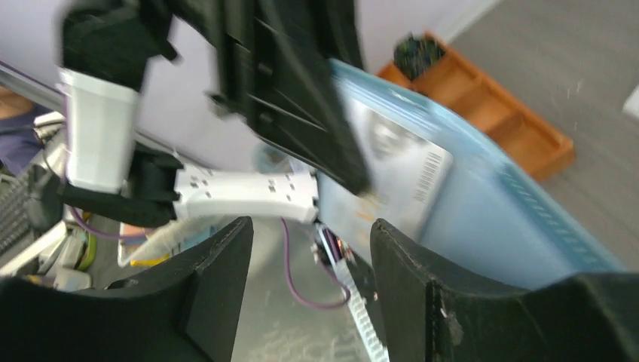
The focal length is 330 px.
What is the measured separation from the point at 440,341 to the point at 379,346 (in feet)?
1.540

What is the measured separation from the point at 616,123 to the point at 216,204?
1.751ft

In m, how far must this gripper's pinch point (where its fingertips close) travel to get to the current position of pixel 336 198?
0.040

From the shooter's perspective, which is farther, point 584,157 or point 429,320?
point 584,157

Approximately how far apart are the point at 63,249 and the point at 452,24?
3795mm

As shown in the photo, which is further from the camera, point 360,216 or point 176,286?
point 360,216

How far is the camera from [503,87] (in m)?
0.527

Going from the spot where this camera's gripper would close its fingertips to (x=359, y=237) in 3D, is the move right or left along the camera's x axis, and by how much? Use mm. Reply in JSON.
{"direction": "right", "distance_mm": 28}

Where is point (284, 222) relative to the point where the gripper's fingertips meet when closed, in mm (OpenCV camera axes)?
(-63, 62, 542)

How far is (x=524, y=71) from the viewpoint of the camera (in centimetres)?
51.6

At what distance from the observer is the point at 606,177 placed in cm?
40.1

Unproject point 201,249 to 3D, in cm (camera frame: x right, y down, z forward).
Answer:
(-3.6, 2.0, 10.1)

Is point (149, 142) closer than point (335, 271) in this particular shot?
No

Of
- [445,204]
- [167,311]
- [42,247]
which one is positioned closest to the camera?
[167,311]

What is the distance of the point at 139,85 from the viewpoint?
266 mm

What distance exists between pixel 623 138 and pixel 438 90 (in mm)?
272

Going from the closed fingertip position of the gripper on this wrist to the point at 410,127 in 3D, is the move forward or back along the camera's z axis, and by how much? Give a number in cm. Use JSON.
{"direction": "back", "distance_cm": 2.0}

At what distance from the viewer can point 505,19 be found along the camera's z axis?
57.3cm

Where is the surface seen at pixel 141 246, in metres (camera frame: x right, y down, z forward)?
(-0.459, 0.163, 0.854)

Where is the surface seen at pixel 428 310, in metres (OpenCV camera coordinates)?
(0.025, 0.028, 0.073)

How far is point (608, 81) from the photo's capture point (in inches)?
17.36

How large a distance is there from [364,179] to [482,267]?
0.062 m

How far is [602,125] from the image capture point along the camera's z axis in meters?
0.425

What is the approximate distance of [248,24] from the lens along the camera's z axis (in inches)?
5.92

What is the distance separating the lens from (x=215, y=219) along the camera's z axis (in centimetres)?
84.5

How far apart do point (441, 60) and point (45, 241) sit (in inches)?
27.86

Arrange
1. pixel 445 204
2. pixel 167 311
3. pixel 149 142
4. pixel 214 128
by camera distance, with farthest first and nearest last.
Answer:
pixel 214 128, pixel 149 142, pixel 445 204, pixel 167 311
